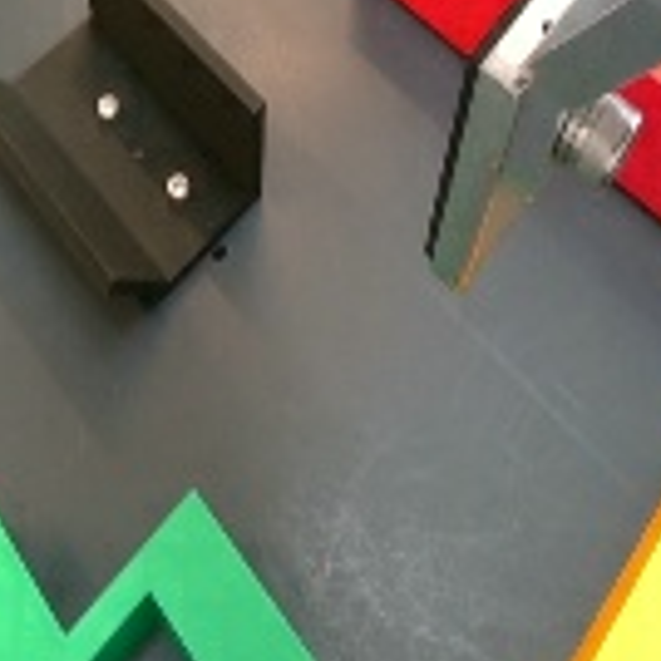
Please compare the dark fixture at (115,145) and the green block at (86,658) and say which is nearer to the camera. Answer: green block
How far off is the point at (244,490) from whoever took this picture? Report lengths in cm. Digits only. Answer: 30.4
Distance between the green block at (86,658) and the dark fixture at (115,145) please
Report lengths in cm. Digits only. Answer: 17.9
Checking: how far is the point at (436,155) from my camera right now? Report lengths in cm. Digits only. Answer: 37.3
